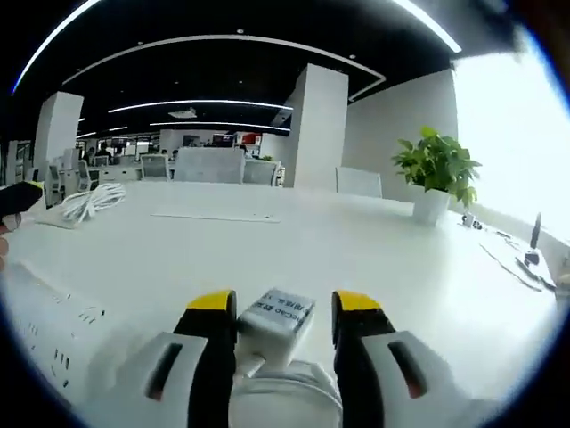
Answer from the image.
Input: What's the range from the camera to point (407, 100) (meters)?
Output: The camera is 1.86 metres from point (407, 100).
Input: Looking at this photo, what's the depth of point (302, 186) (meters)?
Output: Maybe 2.67 metres.
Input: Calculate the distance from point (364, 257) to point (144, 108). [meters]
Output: About 6.03 metres, straight-line.
